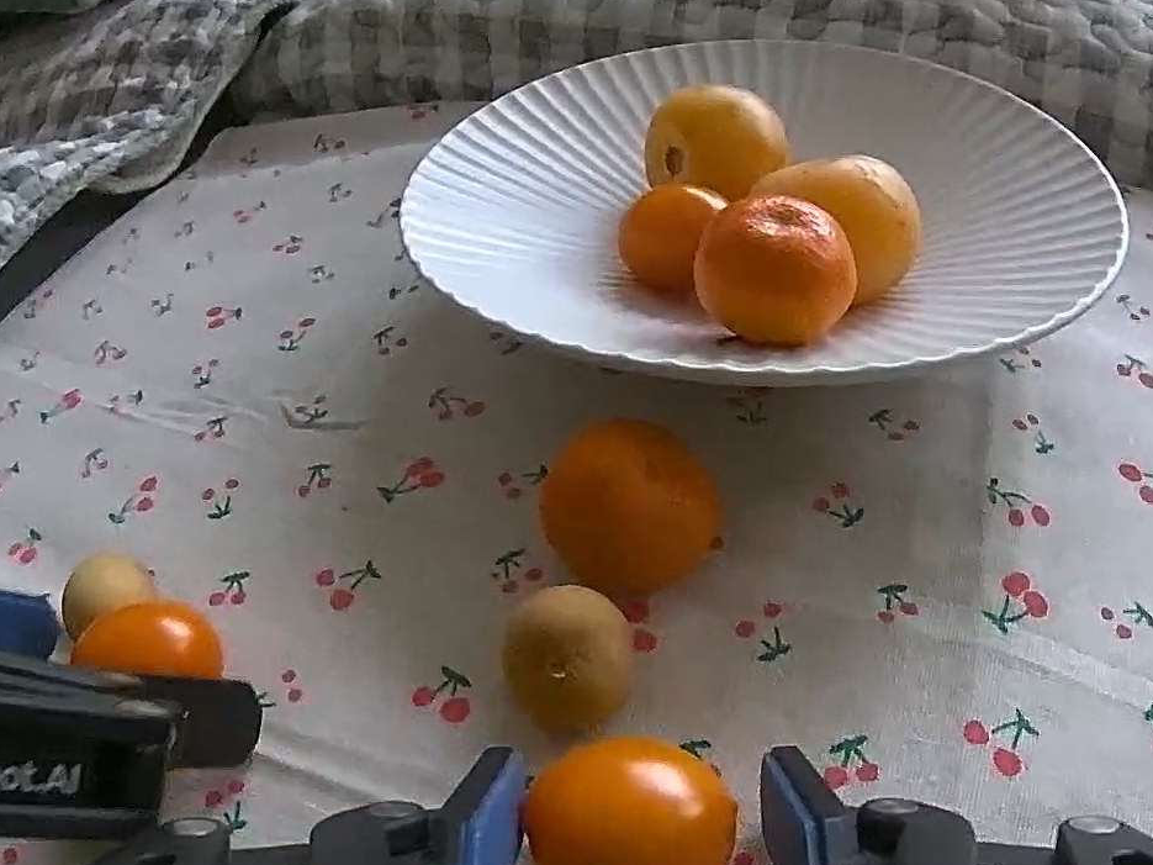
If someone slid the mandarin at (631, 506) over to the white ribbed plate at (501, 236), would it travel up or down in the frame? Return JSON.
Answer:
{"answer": "up"}
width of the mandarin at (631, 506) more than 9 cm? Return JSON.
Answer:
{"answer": false}
